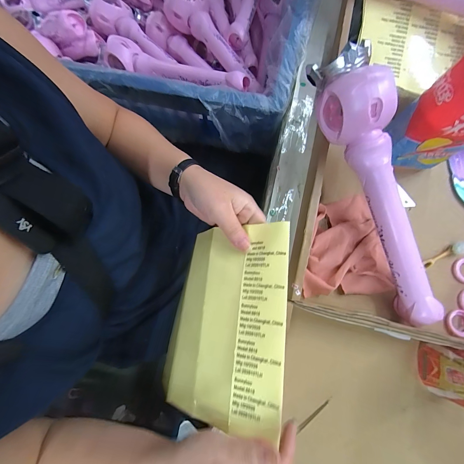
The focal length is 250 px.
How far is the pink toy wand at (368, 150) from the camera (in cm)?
31.1
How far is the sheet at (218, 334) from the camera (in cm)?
28.2
